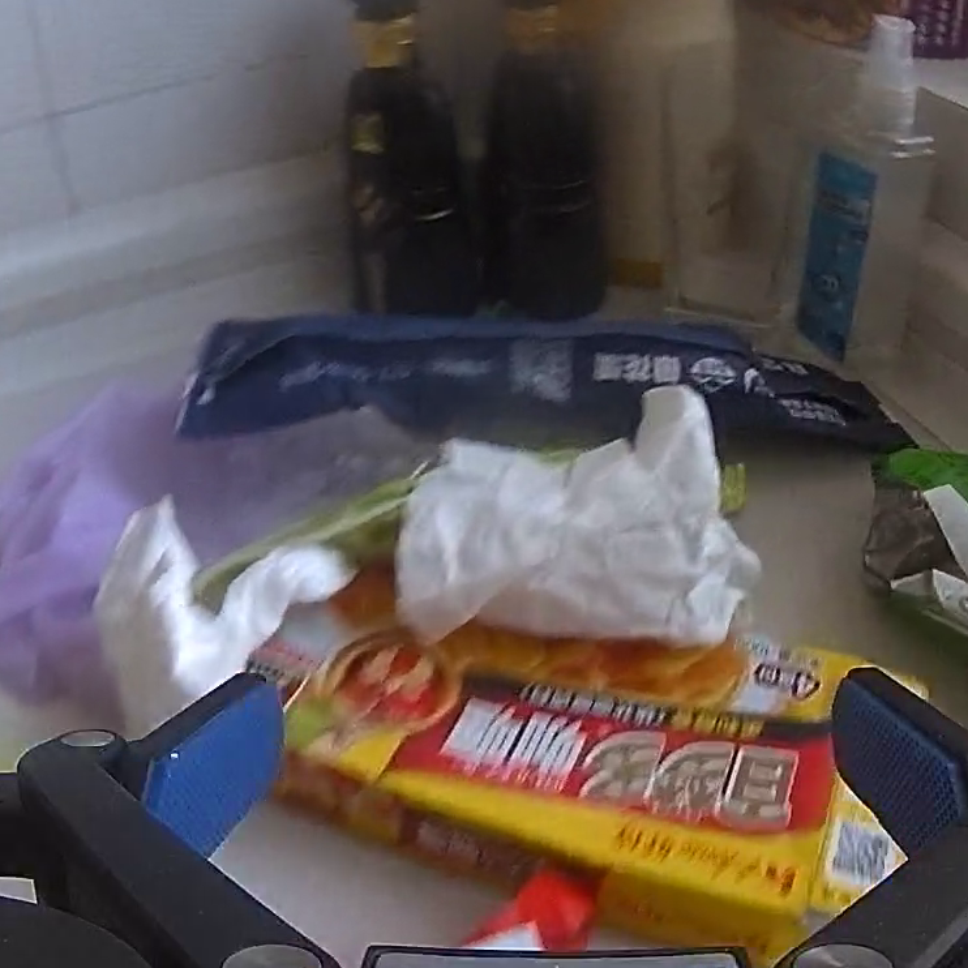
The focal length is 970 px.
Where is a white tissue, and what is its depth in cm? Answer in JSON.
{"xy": [620, 540], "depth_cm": 22.3}
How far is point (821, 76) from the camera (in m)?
0.392
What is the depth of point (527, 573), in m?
0.222
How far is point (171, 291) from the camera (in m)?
0.418
